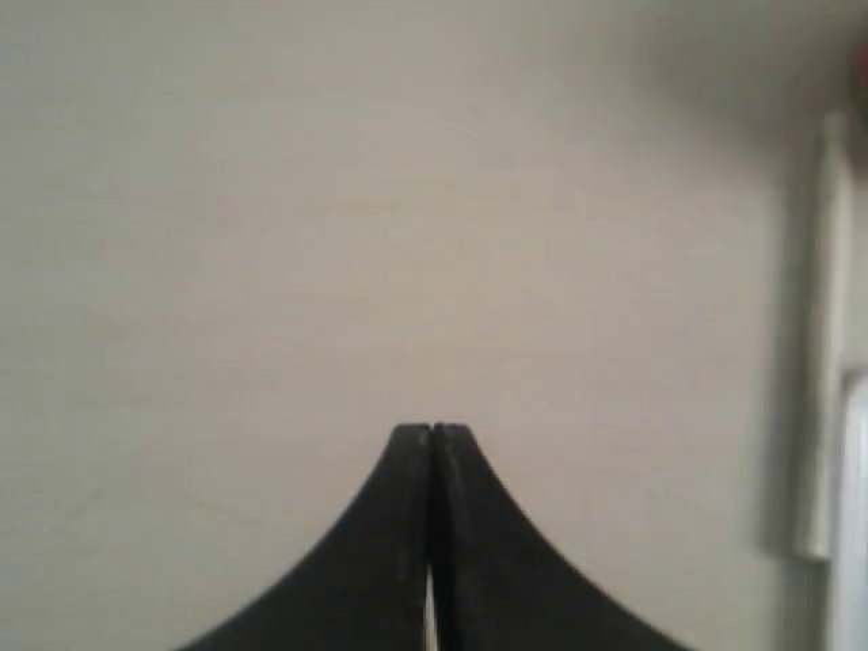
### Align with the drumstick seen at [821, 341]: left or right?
right

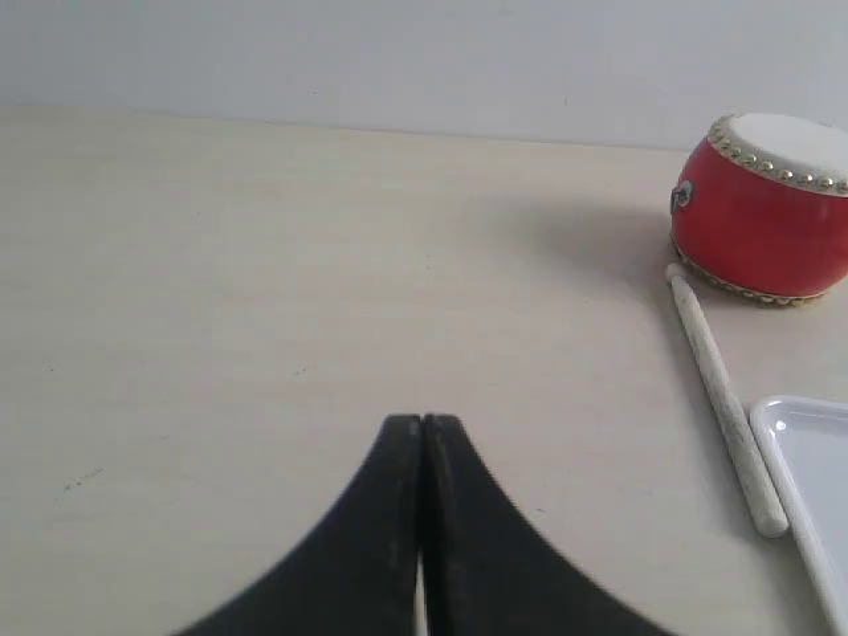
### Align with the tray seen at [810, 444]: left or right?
right

